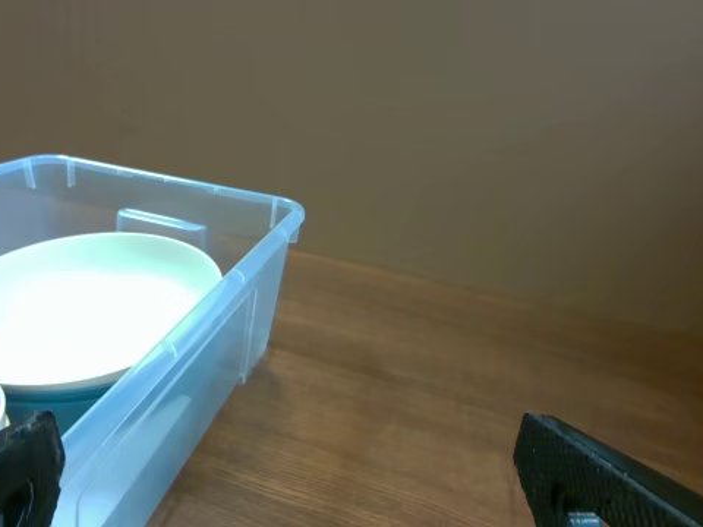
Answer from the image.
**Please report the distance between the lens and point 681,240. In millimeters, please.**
562 millimeters

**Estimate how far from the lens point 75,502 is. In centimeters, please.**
15.9 centimeters

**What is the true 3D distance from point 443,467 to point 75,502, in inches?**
10.1 inches

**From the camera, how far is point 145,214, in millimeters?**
431 millimeters

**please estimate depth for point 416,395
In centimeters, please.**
41.7 centimeters

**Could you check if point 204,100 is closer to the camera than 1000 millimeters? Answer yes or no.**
Yes

